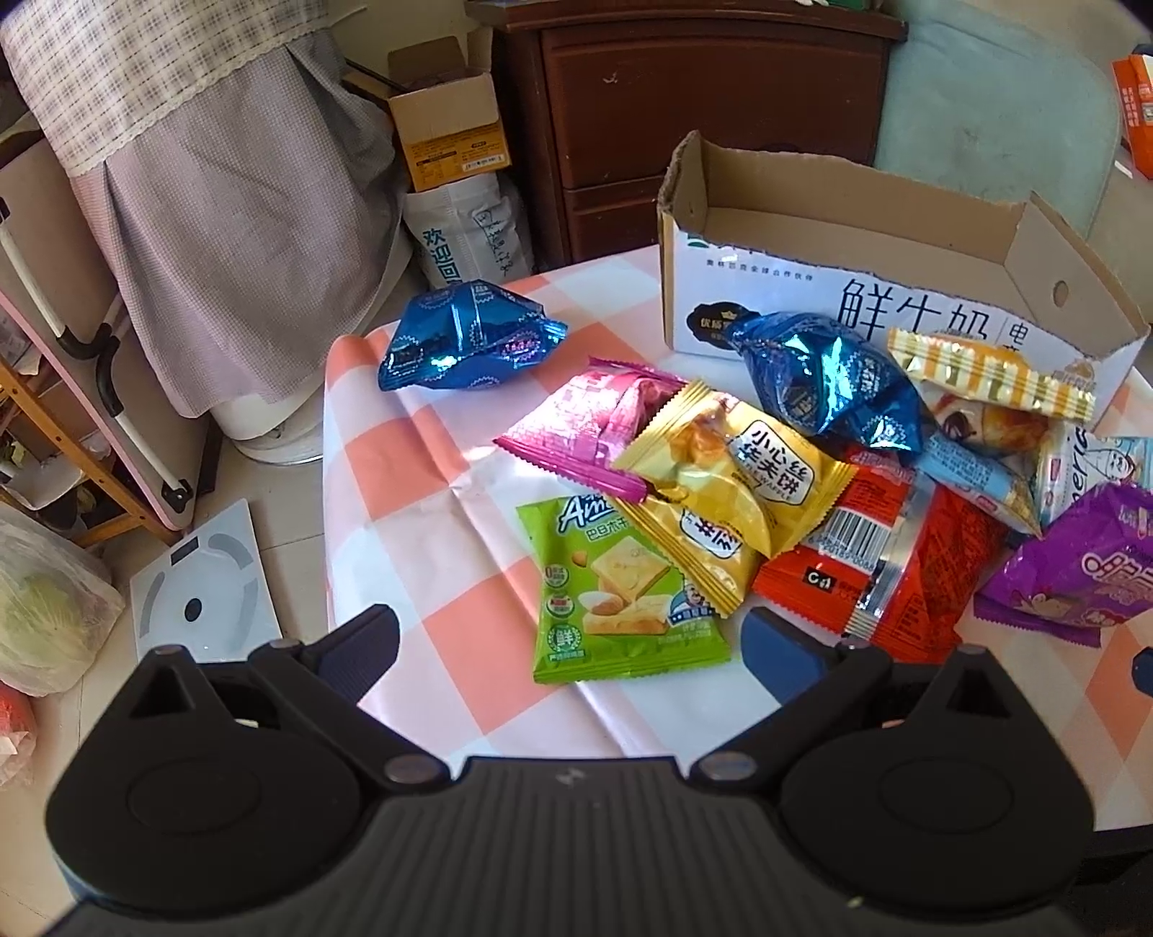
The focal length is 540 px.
<question>So how long's the blue snack pack at column 474, row 333? Use centimeters. A rough figure will do.</question>
<answer>around 8 cm</answer>
<question>If I'm looking through this camera, how far away is the cardboard box at column 450, row 131? Use centimeters. A rough figure will do.</question>
<answer>around 52 cm</answer>
<question>Depth of the blue snack pack at column 474, row 333 from the viewer? Use centimeters. A rough figure will do.</question>
<answer>around 24 cm</answer>
<question>Please tell me the depth of the red snack bag at column 922, row 545 as seen from the camera. Use centimeters. A rough figure will do.</question>
<answer>around 16 cm</answer>
<question>What's the spatial distance between the cardboard box at column 450, row 131 and the blue snack pack at column 474, row 333? Use centimeters. A rough figure will do.</question>
<answer>around 45 cm</answer>
